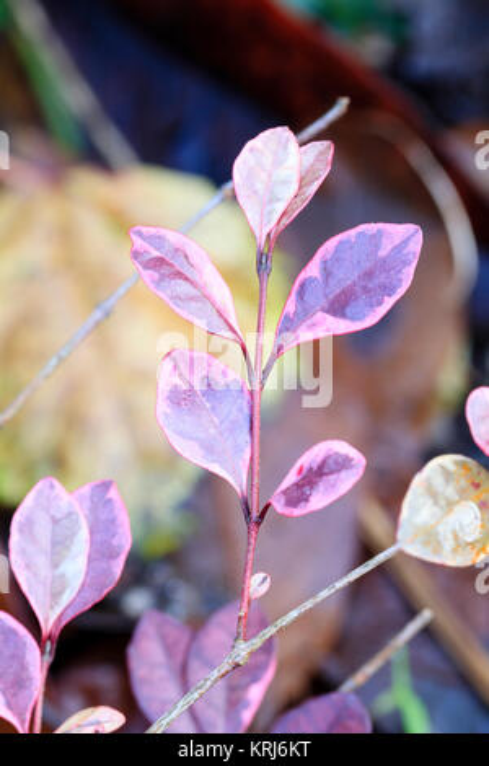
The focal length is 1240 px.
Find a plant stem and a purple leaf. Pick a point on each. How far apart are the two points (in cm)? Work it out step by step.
Plant stem: pixel (256, 429), depth ≈ 19.3 cm
Purple leaf: pixel (49, 550), depth ≈ 20.0 cm
Offset across the image ≈ 3.9 cm
Depth offset = 20.0 - 19.3 = 0.7 cm
Straight-line distance = √(offset across the image² + depth offset²) = √(3.9² + 0.7²) = 4.0 cm
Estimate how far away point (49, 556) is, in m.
0.200
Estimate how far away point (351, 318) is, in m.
0.189
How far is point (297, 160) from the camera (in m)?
0.190
